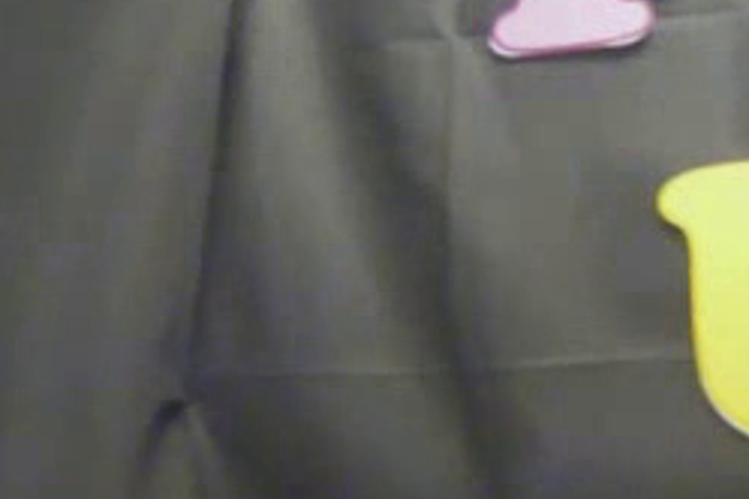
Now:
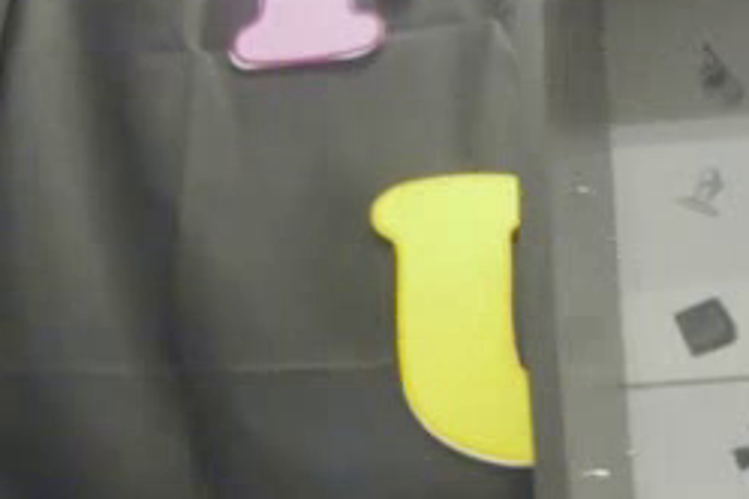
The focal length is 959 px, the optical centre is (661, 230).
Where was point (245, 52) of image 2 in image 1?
[506, 39]
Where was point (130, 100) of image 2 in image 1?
[382, 89]
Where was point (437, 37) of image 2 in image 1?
[710, 24]
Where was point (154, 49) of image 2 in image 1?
[405, 37]
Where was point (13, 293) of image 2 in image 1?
[259, 288]
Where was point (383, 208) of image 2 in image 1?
[671, 196]
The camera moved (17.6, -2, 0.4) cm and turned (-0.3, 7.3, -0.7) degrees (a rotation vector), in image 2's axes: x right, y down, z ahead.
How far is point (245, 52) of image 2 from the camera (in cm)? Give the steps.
In image 1: (506, 39)
Lens distortion: too large to triangulate
Depth by eye ≈ 100.8 cm
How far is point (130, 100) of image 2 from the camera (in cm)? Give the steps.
In image 1: (382, 89)
Lens distortion: too large to triangulate
Depth by eye ≈ 99.3 cm
